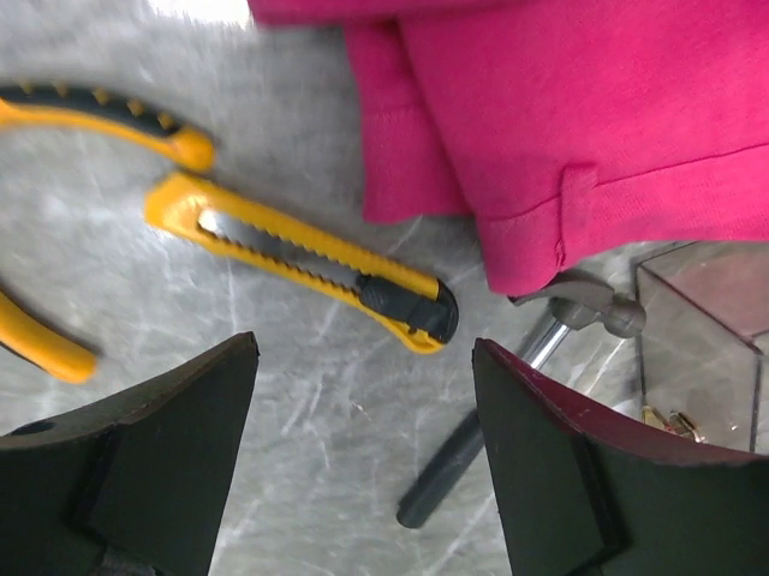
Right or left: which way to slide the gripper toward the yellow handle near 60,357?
Left.
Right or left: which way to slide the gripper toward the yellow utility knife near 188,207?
Left.
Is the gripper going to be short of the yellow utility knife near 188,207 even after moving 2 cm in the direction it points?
Yes.
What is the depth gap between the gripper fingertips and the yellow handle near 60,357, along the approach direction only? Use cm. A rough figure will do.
Roughly 1 cm.
